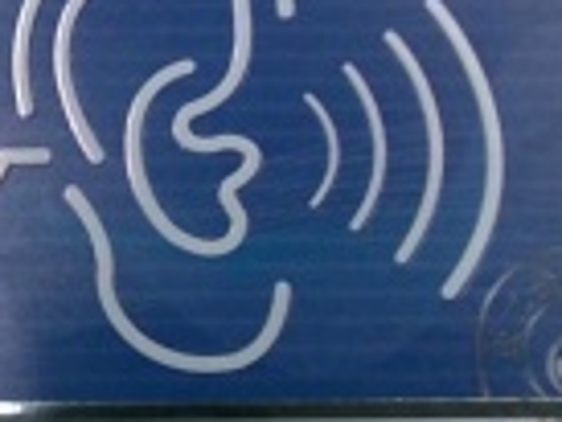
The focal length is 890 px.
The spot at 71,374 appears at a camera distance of 0.064 m.
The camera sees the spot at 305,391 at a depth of 0.068 m.
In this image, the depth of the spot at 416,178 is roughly 0.074 m.
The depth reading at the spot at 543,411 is 0.072 m.
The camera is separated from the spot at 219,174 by 0.071 m.
